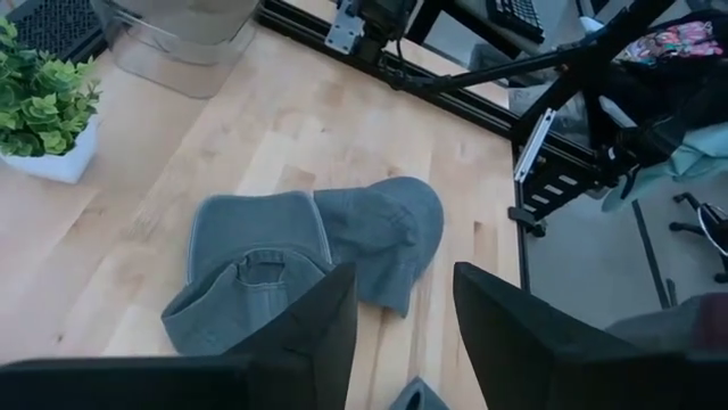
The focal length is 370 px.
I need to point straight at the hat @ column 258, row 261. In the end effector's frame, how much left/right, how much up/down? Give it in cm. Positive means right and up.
(-14.2, -15.6)
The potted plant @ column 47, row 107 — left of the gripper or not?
yes
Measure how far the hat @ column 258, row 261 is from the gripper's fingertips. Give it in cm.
36.7
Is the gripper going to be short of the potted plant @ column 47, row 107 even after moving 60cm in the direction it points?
no
